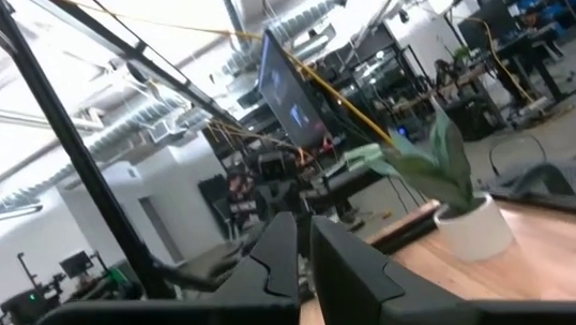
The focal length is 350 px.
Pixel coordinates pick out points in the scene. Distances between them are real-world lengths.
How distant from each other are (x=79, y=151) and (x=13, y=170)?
440.9 centimetres

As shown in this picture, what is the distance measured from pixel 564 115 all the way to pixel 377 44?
2.372 m

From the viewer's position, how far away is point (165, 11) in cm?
349.5

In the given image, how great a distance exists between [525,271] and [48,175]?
197.16 inches

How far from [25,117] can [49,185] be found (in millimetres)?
1391

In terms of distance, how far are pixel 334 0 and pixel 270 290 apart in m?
5.451

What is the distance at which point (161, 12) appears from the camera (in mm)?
3462

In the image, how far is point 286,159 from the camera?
63.3 cm

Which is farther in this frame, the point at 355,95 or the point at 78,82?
the point at 355,95

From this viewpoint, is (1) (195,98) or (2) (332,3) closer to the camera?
(1) (195,98)

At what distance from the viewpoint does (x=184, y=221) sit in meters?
4.945

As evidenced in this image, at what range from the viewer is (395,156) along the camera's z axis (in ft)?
1.870

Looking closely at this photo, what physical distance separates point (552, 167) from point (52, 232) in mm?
5291

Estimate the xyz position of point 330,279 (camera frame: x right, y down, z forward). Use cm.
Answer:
(1.1, 3.1, 9.2)

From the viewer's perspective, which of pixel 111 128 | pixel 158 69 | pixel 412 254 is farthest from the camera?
pixel 111 128

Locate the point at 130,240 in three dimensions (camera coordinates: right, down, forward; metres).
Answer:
(-0.348, 0.172, 0.738)

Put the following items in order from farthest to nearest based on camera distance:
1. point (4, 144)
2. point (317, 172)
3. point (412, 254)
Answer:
point (4, 144), point (412, 254), point (317, 172)

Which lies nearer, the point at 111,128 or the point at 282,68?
the point at 282,68

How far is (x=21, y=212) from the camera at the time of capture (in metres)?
4.295

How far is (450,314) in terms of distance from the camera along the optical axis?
0.047 metres

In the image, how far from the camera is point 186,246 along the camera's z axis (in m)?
4.887

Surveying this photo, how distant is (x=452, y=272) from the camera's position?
571 mm

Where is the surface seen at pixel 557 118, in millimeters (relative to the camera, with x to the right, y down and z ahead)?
(2750, -447, 3751)
